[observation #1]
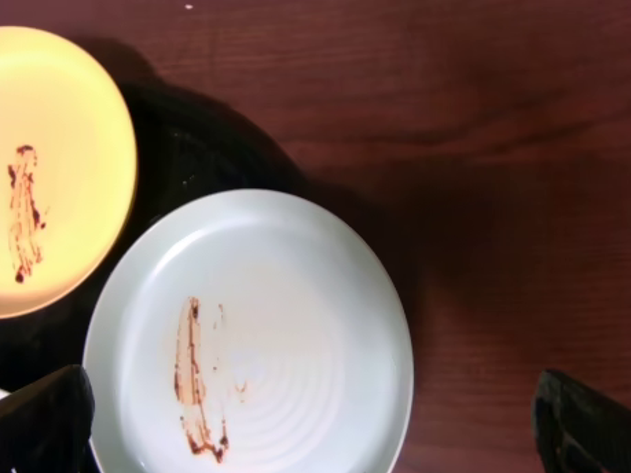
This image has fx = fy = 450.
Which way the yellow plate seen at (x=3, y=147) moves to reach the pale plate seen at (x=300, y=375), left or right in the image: right.
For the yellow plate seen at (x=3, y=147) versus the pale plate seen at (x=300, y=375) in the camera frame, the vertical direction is up.
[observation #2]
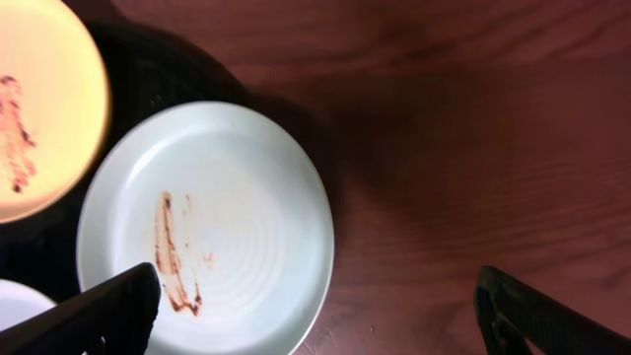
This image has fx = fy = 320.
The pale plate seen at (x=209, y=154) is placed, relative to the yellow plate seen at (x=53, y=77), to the right in this shot.
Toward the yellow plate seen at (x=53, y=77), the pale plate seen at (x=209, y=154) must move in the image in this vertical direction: up.
